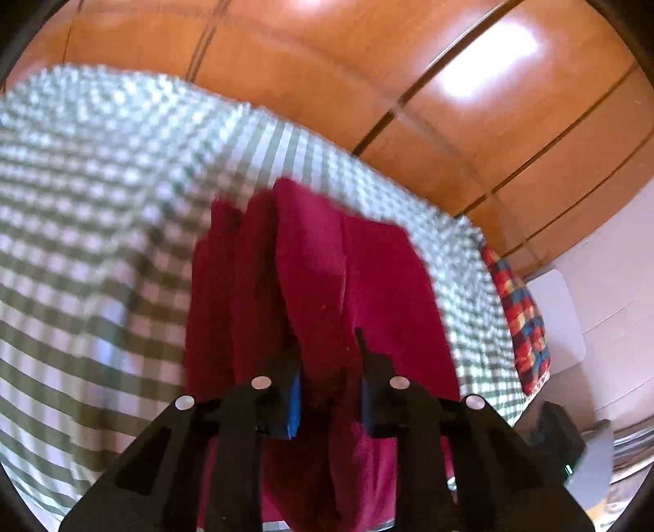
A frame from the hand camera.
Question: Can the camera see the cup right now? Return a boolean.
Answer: False

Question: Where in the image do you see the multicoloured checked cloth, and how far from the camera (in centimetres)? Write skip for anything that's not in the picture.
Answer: (519, 310), 54.1 cm

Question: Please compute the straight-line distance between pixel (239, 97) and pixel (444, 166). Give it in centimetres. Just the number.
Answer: 49.9

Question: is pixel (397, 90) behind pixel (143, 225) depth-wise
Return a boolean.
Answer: True

